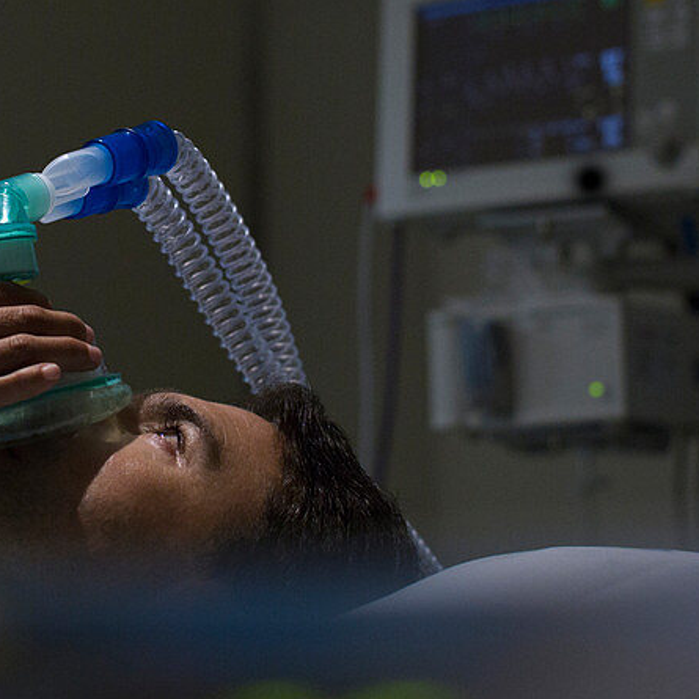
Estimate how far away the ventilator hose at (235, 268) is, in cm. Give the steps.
Endpoints: (179, 133), (274, 384)
Physical span: about 20.2 cm
Apparent span = sqrt((274 - 179)^2 + (384 - 133)^2) = 268 px
Focal length: about 1650 px
Depth = focal length * physical span / apparent span = 1650 * 20.2 / 268 = 124.4 cm
